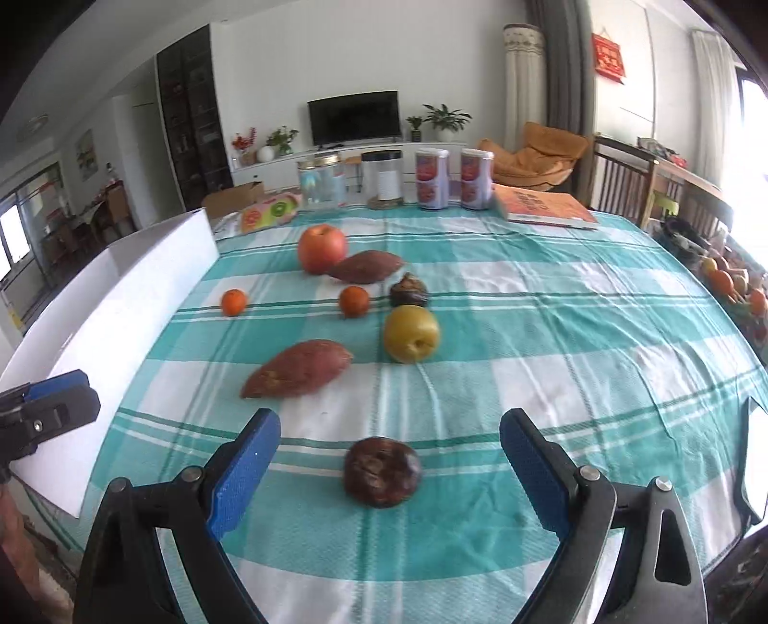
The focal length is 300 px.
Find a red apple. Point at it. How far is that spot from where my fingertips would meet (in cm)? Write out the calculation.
Where the fingertips would meet: pixel (391, 411), depth ≈ 12.9 cm
Red apple: pixel (322, 248), depth ≈ 35.6 cm
Forward = object depth - fingertip depth = 35.6 - 12.9 = 22.7 cm
Right of the fingertips ≈ -8.5 cm
Down from the fingertips ≈ -13.9 cm
Straight-line distance = √(forward² + right² + down²) = √(22.7² + (-8.5)² + (-13.9)²) = 27.9 cm
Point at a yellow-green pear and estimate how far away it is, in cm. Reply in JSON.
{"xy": [412, 335], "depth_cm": 23.2}
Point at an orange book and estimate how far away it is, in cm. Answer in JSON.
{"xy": [545, 207], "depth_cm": 49.1}
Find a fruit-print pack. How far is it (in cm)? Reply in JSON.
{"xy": [267, 216], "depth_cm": 52.9}
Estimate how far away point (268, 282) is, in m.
0.380
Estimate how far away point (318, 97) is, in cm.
212.4
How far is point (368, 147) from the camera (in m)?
2.356
